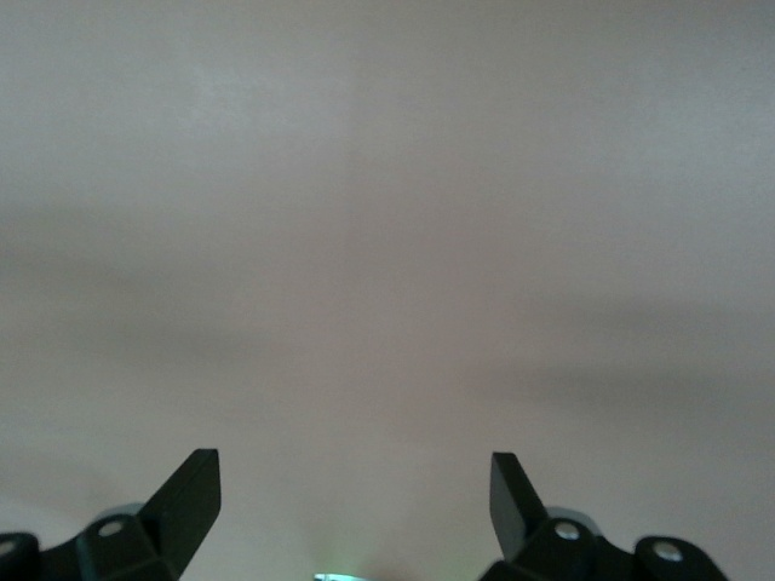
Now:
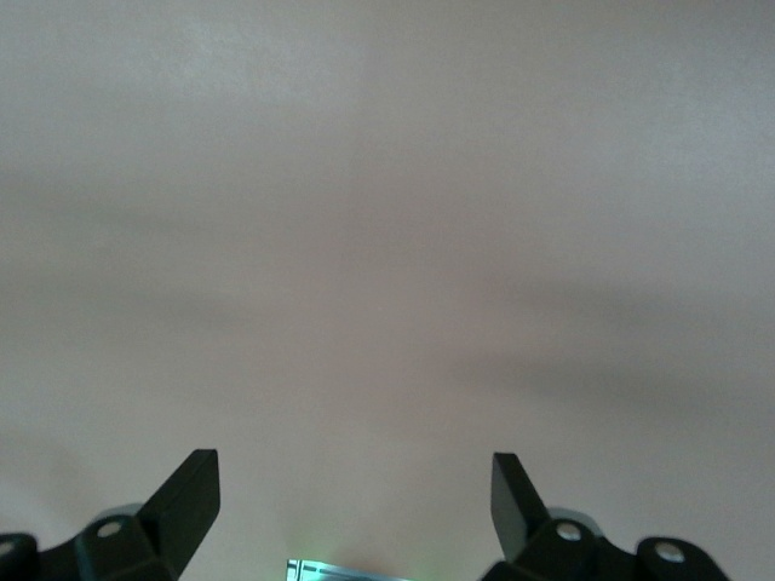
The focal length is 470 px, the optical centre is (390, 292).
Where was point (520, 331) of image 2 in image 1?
[521, 331]
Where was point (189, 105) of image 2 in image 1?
[197, 144]
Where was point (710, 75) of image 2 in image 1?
[678, 74]
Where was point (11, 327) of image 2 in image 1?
[46, 360]
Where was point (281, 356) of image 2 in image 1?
[295, 371]
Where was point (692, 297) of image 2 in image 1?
[687, 286]
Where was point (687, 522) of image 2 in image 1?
[710, 515]
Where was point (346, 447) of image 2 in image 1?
[363, 457]
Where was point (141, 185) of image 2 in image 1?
[157, 220]
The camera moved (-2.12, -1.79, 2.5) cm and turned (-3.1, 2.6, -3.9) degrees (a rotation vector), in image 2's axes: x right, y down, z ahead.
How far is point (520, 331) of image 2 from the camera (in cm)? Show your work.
Match in image 1: (521, 331)
Lens distortion: small
With the camera's turn undone = (521, 331) rotated by (3.1, -2.6, 3.9) degrees = (496, 313)
Disparity in x = 496 - 520 = -24 px
Pixels from centre = 496 - 390 = 106 px
Depth = (focal length * move right - pixels from centre * move ahead) / disparity = (470 * (-2.12) - 106 * 2.5) / (-24) = (-996.4 - 265) / (-24) = -1261.4 / (-24) = 52.6 cm
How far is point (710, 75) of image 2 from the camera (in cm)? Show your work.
Match in image 1: (678, 74)
Lens distortion: small
With the camera's turn undone = (678, 74) rotated by (3.1, -2.6, 3.9) degrees = (671, 68)
Disparity in x = 671 - 710 = -39 px
Pixels from centre = 671 - 390 = 281 px
Depth = (focal length * move right - pixels from centre * move ahead) / disparity = (470 * (-2.12) - 281 * 2.5) / (-39) = (-996.4 - 702.5) / (-39) = -1698.9 / (-39) = 43.6 cm
